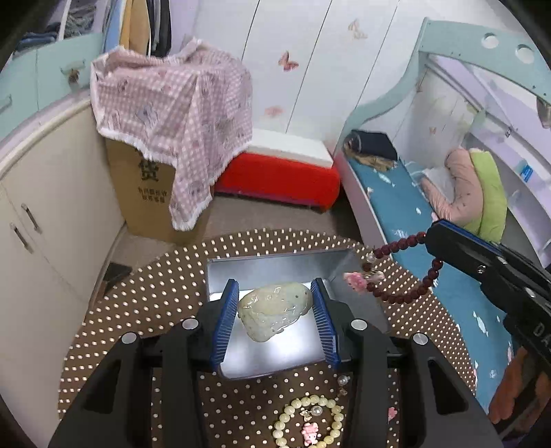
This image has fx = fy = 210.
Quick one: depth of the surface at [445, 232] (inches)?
3.6in
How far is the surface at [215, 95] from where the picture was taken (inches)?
25.8in
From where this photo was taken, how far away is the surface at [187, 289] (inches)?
8.3in
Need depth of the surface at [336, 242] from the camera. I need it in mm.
307mm
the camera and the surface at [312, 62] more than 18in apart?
yes
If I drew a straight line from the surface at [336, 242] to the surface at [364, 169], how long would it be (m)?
1.067m
